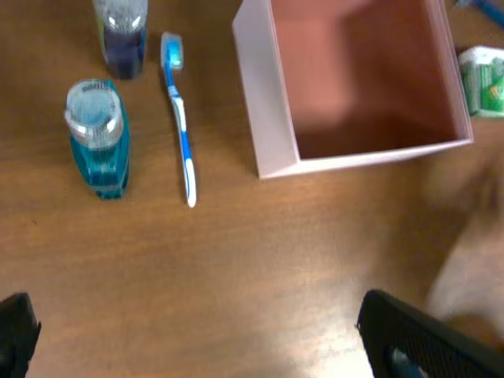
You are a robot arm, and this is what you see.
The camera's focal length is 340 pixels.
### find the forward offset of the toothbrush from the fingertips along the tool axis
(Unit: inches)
Around 13.1 in.

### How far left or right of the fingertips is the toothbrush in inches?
Left 1.3 in.

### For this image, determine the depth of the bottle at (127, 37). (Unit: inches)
Around 11.3 in.

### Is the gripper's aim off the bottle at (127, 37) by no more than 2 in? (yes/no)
No.

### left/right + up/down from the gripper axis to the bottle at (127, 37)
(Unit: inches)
Left 2.5 in, up 2.4 in.

